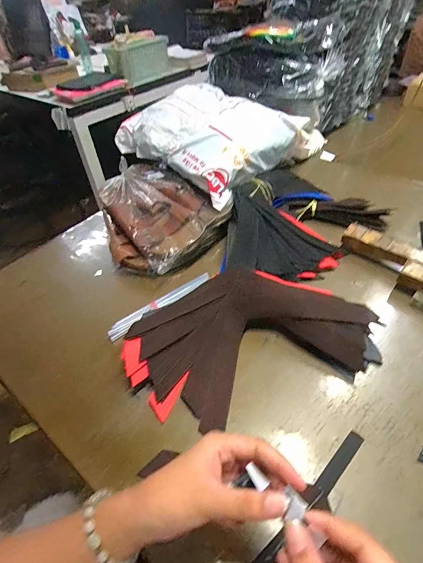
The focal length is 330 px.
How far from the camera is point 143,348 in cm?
45.0

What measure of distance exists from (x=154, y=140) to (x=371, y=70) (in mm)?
780

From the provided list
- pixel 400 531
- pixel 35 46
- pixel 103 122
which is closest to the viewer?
pixel 400 531

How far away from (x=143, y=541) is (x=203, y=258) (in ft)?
1.482

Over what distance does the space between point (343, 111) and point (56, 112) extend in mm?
1015

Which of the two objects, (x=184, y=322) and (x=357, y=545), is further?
(x=184, y=322)

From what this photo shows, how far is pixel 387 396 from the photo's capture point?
42.0 centimetres

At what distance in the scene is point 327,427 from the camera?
0.398m

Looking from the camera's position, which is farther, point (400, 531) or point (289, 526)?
point (400, 531)

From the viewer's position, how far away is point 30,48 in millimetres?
2020

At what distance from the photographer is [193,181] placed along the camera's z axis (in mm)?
617

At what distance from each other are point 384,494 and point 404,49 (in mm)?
1961

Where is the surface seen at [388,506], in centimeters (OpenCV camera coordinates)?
(18.4, 23.5, 34.2)

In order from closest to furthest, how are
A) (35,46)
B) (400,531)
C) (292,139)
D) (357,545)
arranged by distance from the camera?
(357,545) → (400,531) → (292,139) → (35,46)

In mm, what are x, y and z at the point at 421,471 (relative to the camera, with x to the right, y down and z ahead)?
(231, 209, 361)

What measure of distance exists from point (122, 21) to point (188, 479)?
191.3 cm

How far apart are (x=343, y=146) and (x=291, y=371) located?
0.963 metres

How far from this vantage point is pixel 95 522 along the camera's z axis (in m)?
0.261

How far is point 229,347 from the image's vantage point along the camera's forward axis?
0.476 metres

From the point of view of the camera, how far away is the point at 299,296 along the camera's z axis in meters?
0.469

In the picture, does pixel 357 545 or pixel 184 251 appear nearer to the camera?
pixel 357 545

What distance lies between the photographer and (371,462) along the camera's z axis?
370 millimetres

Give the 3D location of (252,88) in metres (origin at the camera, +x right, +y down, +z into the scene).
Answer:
(0.091, -0.434, 0.739)
